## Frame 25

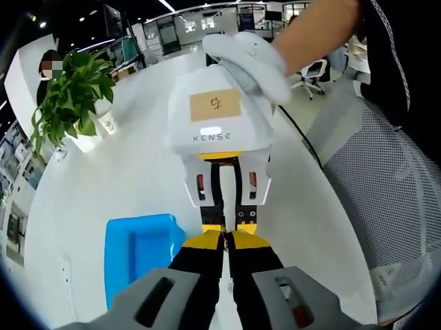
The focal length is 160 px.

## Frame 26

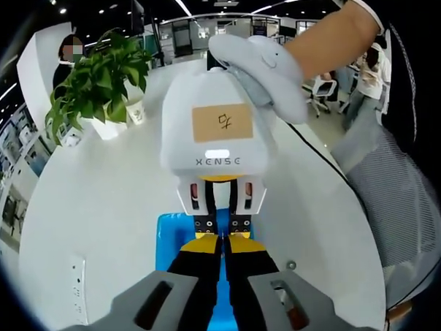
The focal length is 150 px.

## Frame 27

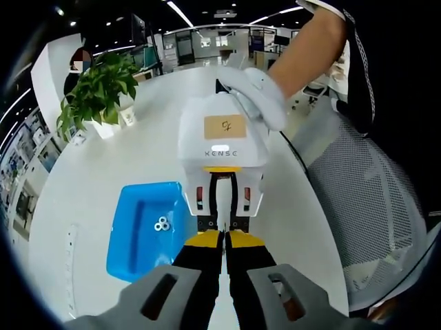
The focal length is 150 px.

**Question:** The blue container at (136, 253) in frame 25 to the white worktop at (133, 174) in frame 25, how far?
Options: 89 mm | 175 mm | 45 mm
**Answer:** 175 mm

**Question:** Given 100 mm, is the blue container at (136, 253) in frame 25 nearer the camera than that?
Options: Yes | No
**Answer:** No

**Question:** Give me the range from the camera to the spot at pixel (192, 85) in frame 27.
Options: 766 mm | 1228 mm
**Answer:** 766 mm

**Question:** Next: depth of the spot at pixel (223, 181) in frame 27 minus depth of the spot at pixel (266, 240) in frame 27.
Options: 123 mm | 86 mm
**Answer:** 86 mm

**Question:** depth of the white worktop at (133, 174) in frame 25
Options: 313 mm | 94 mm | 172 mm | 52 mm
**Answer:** 313 mm

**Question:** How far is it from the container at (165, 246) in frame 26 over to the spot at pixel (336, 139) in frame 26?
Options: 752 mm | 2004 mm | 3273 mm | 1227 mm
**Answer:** 2004 mm

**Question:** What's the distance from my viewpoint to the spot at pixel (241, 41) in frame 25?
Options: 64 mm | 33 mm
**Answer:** 64 mm

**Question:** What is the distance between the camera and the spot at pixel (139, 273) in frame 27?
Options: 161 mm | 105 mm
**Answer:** 161 mm

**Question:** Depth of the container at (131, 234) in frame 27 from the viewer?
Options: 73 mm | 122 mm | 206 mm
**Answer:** 206 mm

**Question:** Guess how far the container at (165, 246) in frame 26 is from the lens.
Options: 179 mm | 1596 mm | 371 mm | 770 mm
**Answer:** 179 mm

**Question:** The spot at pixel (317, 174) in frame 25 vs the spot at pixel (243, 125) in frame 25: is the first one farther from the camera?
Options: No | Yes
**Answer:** Yes

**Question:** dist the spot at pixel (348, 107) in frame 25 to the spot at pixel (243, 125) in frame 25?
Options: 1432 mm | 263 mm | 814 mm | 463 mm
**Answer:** 263 mm

